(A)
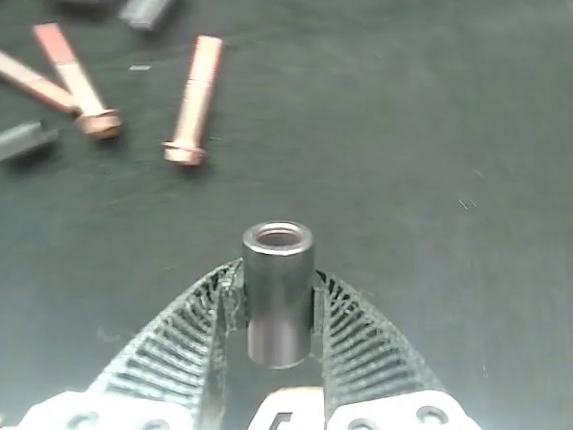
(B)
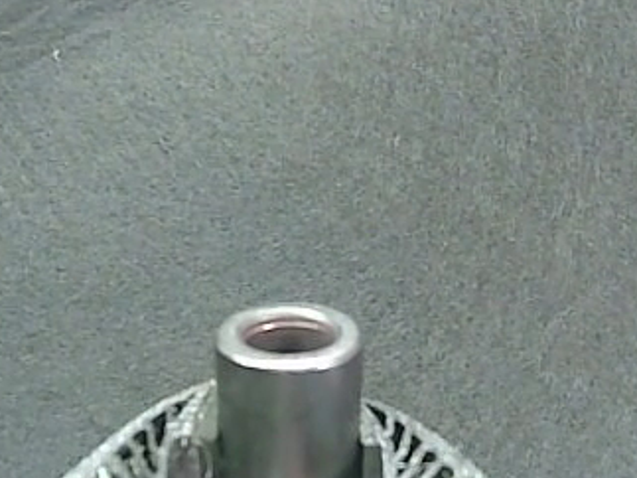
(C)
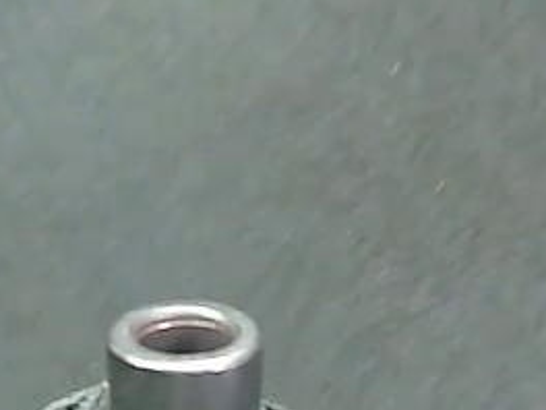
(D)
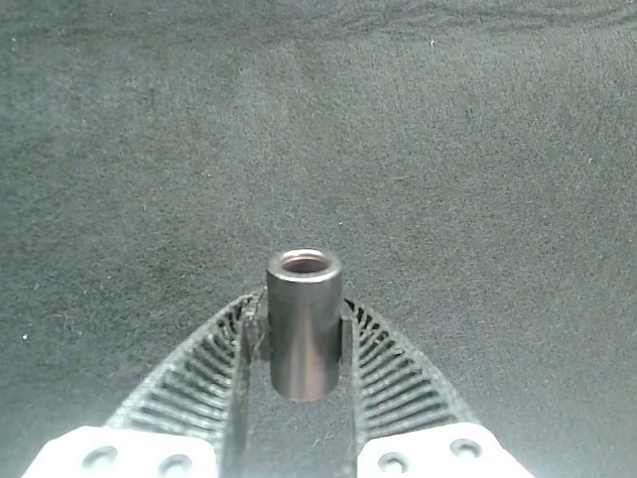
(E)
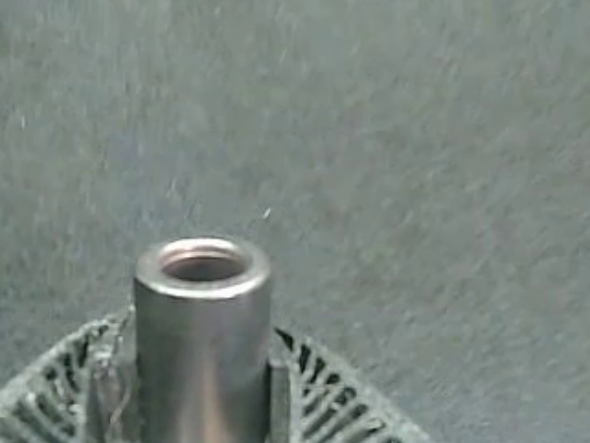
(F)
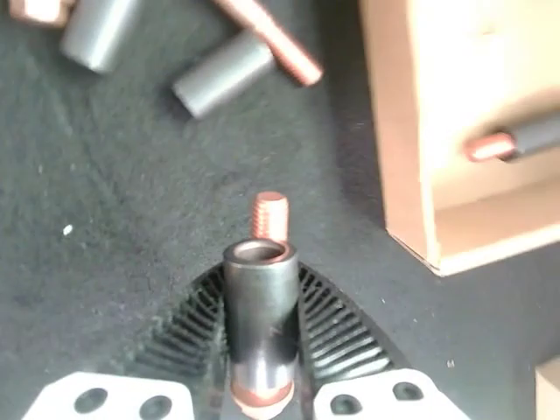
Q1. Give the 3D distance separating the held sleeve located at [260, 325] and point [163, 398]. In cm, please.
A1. 3.0

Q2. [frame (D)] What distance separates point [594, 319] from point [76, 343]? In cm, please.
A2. 22.7

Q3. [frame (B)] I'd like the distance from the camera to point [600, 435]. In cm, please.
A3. 26.1

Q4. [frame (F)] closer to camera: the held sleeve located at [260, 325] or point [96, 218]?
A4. held sleeve located at [260, 325]

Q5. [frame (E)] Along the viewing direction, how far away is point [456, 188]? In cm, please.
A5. 21.8

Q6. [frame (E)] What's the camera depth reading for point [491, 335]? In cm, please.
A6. 21.1

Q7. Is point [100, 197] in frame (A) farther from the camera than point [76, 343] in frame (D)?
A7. Yes

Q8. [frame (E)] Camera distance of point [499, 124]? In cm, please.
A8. 22.7

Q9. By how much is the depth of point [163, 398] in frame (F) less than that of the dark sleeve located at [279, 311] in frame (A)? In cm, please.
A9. 4.2

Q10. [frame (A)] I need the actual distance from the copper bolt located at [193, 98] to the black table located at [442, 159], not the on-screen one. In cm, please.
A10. 15.3

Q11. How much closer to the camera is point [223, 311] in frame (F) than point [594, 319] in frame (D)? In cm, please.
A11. 11.4

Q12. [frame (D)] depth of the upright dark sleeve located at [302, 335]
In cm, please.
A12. 11.7

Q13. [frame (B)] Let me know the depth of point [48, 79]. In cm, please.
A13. 27.2

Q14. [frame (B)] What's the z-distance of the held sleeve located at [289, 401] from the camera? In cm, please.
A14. 11.5

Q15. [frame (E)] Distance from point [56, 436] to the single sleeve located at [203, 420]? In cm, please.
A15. 2.3

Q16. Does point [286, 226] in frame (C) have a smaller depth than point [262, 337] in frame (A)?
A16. No

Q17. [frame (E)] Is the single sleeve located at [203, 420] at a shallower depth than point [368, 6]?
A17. Yes

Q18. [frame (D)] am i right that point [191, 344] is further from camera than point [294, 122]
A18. No

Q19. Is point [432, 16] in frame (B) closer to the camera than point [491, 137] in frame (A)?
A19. No

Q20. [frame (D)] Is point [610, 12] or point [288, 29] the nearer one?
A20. point [288, 29]

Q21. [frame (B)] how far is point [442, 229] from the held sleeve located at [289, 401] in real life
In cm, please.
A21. 17.0

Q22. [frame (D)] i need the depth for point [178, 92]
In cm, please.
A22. 20.0

